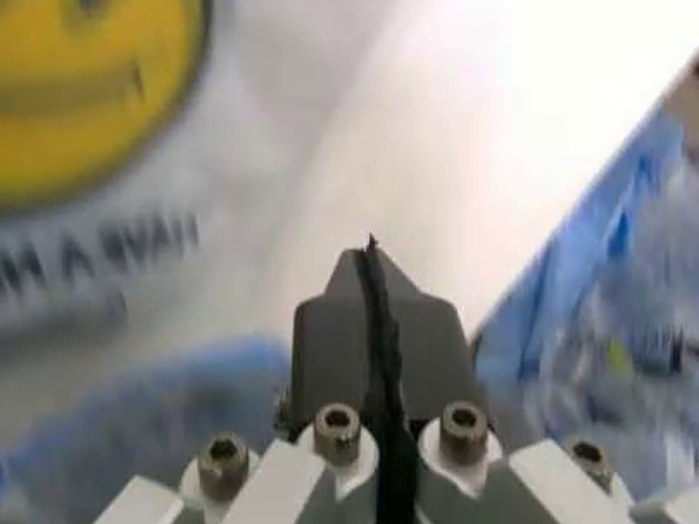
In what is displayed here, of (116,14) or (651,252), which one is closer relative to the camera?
(116,14)

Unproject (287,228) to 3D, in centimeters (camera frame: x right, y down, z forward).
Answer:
(-4.5, -1.8, 40.8)

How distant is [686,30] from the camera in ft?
1.57

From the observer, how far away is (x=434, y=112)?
0.40 metres

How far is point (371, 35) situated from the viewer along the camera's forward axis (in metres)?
0.31

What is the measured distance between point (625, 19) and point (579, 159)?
4.71 inches

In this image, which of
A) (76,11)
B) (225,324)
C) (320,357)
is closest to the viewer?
(320,357)

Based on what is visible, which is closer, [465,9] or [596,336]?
[465,9]

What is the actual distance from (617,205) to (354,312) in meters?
0.80

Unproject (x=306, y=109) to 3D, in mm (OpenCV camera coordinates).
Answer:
(-24, -64, 317)

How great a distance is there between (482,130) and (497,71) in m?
0.04

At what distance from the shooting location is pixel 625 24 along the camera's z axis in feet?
1.44

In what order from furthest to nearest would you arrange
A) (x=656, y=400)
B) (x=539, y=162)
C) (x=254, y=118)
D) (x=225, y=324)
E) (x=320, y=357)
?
1. (x=656, y=400)
2. (x=539, y=162)
3. (x=225, y=324)
4. (x=254, y=118)
5. (x=320, y=357)

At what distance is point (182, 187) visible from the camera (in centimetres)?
29.2

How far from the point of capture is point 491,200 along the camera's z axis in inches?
20.13

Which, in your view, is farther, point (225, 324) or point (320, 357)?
point (225, 324)

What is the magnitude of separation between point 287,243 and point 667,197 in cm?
73.8

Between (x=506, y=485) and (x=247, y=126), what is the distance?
24.8 cm

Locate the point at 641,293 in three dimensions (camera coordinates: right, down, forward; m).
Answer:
(0.425, 0.036, 0.836)

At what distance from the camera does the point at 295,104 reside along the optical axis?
311 mm

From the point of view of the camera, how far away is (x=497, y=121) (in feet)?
1.46

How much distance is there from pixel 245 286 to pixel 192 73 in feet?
0.45

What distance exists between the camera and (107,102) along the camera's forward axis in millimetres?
233
